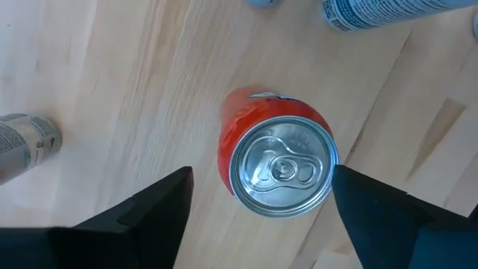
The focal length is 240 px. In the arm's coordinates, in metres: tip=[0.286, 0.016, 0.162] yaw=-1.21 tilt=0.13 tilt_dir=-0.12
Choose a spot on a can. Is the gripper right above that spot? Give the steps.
Can: pixel (278, 153)
Going straight down, the gripper lands at: (261, 174)
Gap right in the picture ≈ 0.007 m
Gap up in the picture ≈ 0.010 m
Picture right, in the arm's axes = (cos(yaw), sin(yaw)) = (cos(-1.21), sin(-1.21)) = (0.353, -0.936)
Picture up, in the arm's axes = (-sin(yaw), cos(yaw)) = (0.936, 0.353)
Move = gap right × picture right + gap up × picture up = 0.007 × (0.353, -0.936) + 0.010 × (0.936, 0.353) = (0.012, -0.003) m
Target = tip + move = (0.286, 0.016) + (0.012, -0.003) = (0.298, 0.013) m
Length of the move = √(0.012² + (-0.003)²) = 0.012 m
Lined up (within 0.02 m)? 0.012 < 0.02, so yes
